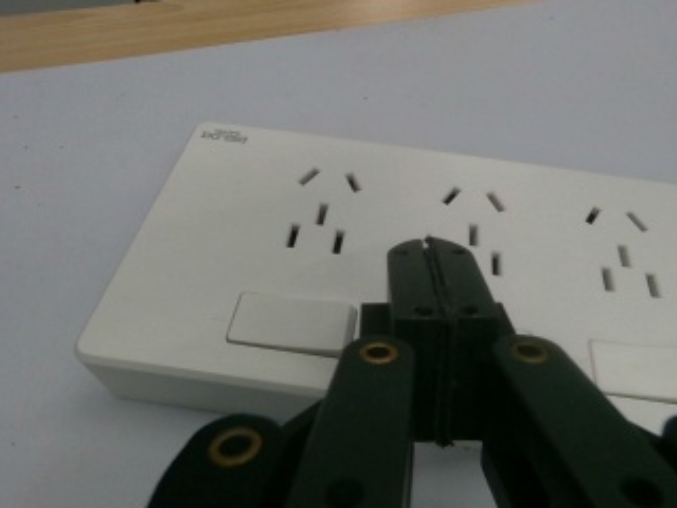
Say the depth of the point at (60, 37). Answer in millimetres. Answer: Roughly 270 millimetres from the viewpoint.
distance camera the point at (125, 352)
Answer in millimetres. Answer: Estimated at 110 millimetres.
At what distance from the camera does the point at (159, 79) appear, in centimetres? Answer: Close to 21.4 centimetres.
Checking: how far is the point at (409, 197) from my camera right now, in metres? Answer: It's 0.138 metres away.
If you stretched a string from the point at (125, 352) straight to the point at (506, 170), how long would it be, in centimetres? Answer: About 12.0 centimetres apart.
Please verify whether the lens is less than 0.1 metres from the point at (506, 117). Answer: No
